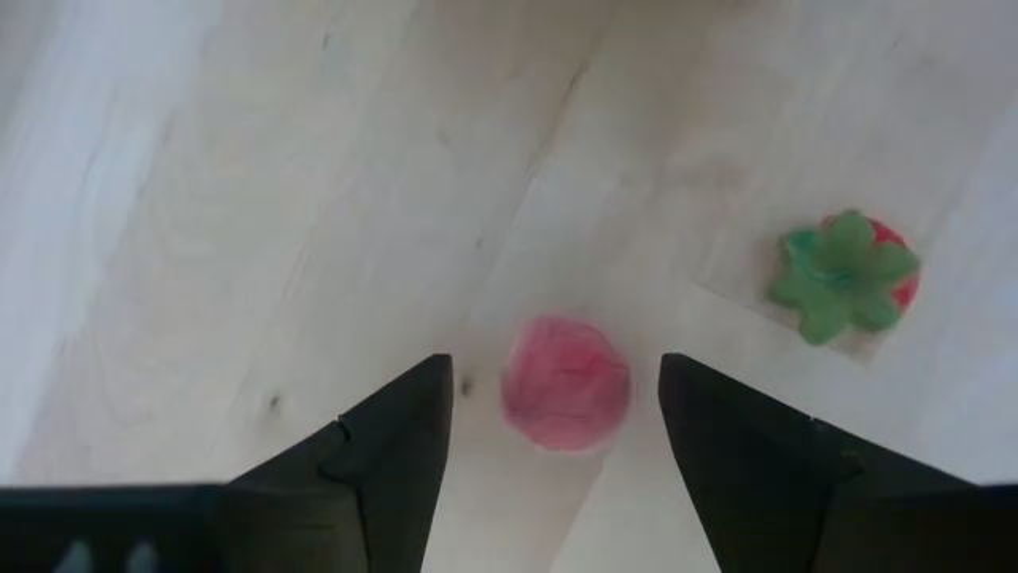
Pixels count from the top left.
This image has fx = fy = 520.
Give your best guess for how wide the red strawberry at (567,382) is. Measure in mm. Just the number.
31
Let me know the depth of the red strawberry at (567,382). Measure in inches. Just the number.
4.7
